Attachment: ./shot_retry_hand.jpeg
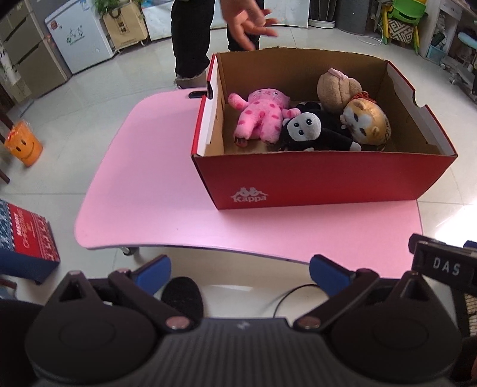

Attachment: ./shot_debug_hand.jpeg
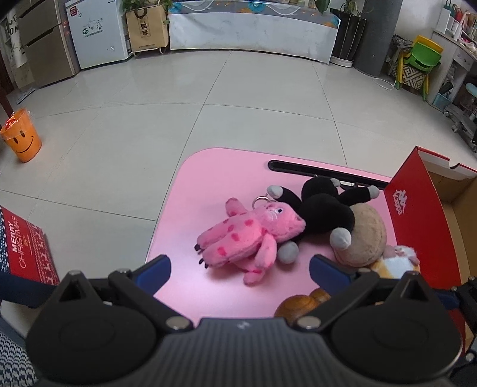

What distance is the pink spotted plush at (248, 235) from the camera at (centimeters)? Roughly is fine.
Around 25 centimeters.
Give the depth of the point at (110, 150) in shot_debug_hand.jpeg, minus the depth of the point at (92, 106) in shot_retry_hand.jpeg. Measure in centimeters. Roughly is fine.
-22 centimeters.
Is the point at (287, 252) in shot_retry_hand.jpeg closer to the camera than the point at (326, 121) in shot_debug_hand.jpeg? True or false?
True.
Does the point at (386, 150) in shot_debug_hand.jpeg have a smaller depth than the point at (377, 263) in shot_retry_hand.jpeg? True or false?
False.
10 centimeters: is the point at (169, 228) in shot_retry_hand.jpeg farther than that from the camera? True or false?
True.
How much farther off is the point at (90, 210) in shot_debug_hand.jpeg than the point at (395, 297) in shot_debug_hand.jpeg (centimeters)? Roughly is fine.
Around 55 centimeters.
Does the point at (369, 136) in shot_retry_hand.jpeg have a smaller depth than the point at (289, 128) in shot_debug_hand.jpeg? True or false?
True.
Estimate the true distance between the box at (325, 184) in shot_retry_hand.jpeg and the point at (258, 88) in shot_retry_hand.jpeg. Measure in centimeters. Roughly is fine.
Around 23 centimeters.
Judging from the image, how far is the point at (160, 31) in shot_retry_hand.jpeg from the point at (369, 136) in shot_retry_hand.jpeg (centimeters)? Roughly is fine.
Around 182 centimeters.
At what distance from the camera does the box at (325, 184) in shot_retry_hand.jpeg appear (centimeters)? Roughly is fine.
Around 25 centimeters.
